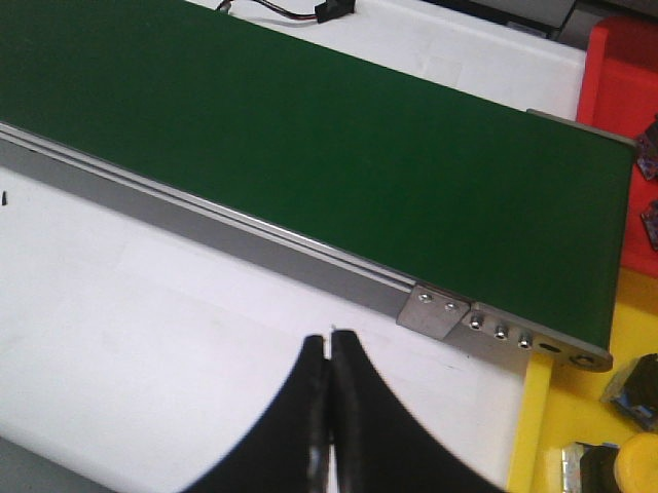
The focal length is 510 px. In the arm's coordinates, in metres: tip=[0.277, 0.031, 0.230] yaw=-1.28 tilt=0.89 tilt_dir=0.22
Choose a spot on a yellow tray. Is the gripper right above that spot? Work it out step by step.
Yellow tray: pixel (562, 411)
Spot straight below the gripper: (311, 471)
Gap right in the picture: about 0.163 m
Gap up in the picture: about 0.034 m
Picture right, in the arm's axes = (cos(yaw), sin(yaw)) = (cos(-1.28), sin(-1.28)) = (0.287, -0.958)
Picture up, in the arm's axes = (-sin(yaw), cos(yaw)) = (0.958, 0.287)
Move = gap right * picture right + gap up * picture up = 0.163 * (0.287, -0.958) + 0.034 * (0.958, 0.287) = (0.079, -0.146) m
New position = tip + move = (0.277, 0.031) + (0.079, -0.146) = (0.356, -0.115) m
Distance to move = sqrt(0.079^2 + (-0.146)^2) = 0.166 m
Lined up (within 0.02 m)? 0.166 >= 0.02, so no
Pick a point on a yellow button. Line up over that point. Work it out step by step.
Yellow button: pixel (635, 464)
Spot straight below the gripper: (311, 471)
Gap right in the picture: about 0.154 m
Gap up in the picture: about -0.005 m
Picture right, in the arm's axes = (cos(yaw), sin(yaw)) = (cos(-1.28), sin(-1.28)) = (0.287, -0.958)
Picture up, in the arm's axes = (-sin(yaw), cos(yaw)) = (0.958, 0.287)
Move = gap right * picture right + gap up * picture up = 0.154 * (0.287, -0.958) + (-0.005) * (0.958, 0.287) = (0.039, -0.149) m
New position = tip + move = (0.277, 0.031) + (0.039, -0.149) = (0.316, -0.118) m
Distance to move = sqrt(0.039^2 + (-0.149)^2) = 0.154 m
Already lined up (within 0.02 m)? 0.154 >= 0.02, so no
